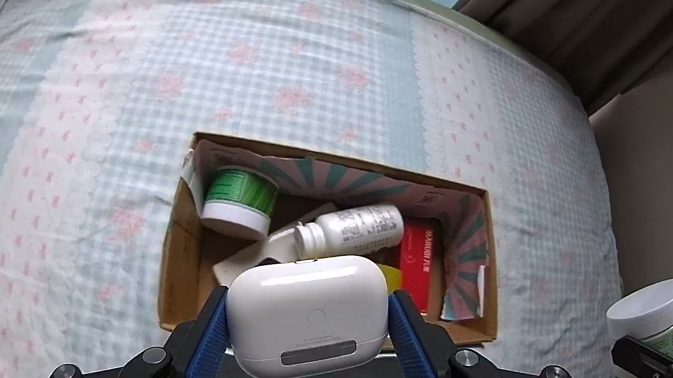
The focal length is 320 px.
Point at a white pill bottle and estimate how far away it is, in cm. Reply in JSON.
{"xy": [354, 227], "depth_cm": 31.7}
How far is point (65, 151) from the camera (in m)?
0.331
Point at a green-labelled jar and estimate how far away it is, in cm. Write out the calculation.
Location: (238, 202)
Edge pixels: (205, 195), (272, 210)
Apparent size = √((272 − 205)² + (210 − 195)²) = 69 px
Real size ≈ 6.9 cm
Distance = focal length × real size / apparent size = 320 × 6.9 / 69 = 32.0 cm
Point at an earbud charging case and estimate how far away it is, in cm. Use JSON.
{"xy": [309, 316], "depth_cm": 9.4}
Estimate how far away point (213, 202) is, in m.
0.304
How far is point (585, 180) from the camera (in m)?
0.531
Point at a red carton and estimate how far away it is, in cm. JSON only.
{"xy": [422, 258], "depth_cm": 35.3}
